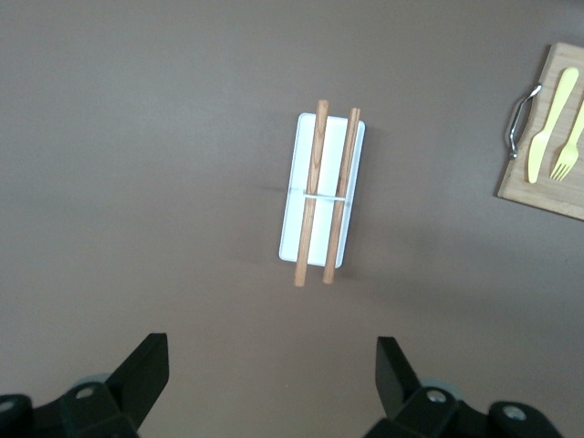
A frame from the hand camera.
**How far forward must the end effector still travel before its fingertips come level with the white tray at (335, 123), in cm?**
Approximately 40.4 centimetres

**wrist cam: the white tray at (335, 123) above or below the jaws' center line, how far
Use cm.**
18.2 centimetres up

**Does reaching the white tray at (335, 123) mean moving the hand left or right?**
Right

